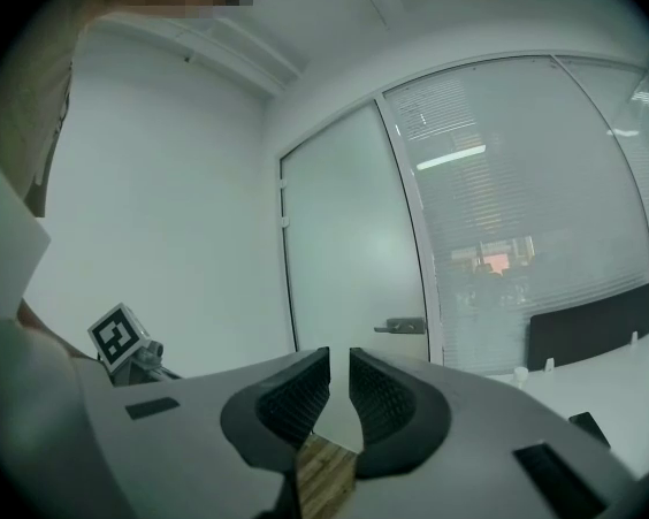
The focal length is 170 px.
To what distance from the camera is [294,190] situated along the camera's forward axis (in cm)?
123.9

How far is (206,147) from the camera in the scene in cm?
114.3

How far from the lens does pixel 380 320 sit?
806 millimetres

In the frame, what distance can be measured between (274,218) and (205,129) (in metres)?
1.040

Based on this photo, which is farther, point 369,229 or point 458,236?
point 369,229

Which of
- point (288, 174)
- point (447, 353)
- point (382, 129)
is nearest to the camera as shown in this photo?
point (447, 353)

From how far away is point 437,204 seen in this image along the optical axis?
64.9 cm

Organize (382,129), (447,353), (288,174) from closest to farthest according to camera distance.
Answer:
(447,353), (382,129), (288,174)

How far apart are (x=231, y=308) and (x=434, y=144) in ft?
5.087

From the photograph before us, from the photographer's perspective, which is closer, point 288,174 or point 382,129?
point 382,129

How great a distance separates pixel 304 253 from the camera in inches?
44.85

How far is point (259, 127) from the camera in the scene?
1.554 m

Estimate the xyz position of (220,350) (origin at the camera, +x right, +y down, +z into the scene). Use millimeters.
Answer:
(-708, 606, 1003)

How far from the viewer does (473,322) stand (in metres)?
0.537

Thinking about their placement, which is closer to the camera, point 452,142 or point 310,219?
point 452,142

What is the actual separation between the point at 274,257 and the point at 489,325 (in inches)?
51.42

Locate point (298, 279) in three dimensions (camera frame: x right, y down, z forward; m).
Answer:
(-0.175, 0.132, 1.163)

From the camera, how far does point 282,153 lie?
51.29 inches

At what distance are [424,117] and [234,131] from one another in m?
1.591

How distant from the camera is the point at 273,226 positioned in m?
1.290

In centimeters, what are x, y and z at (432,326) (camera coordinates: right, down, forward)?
(45.3, 28.4, 62.9)

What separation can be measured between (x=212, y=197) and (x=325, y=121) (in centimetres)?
98.8

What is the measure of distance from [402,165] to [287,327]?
4.002 ft
